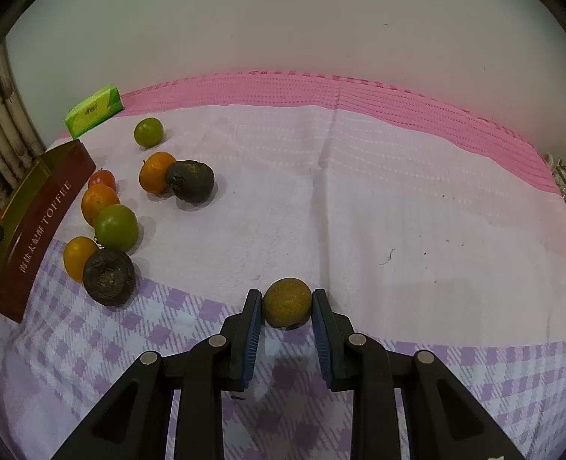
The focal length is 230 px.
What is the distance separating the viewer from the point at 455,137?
0.231 meters

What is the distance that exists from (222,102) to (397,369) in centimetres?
34.2

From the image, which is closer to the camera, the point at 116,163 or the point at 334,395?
the point at 334,395

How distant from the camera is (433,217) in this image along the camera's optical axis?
0.154 meters

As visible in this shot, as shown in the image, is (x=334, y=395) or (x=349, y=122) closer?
(x=334, y=395)

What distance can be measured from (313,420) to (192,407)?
7.3 cm

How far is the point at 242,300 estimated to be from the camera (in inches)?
4.94

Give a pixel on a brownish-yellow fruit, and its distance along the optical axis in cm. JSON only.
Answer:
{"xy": [286, 302], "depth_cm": 10.7}

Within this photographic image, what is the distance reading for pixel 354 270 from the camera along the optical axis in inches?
5.18

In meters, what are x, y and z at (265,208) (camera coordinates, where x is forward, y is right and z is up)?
(0.164, -0.012, 0.015)

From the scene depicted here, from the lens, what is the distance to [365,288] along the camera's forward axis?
0.125m

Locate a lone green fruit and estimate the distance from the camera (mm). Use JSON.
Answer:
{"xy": [148, 132], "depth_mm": 211}

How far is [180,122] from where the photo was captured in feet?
0.844

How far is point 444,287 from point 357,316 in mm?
66

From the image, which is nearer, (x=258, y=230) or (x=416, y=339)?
(x=416, y=339)

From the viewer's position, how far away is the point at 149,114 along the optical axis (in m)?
0.293

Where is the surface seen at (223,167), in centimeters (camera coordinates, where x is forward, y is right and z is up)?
(19.3, -5.2, 5.5)

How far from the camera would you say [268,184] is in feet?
0.581

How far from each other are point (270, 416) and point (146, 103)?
47.9 centimetres
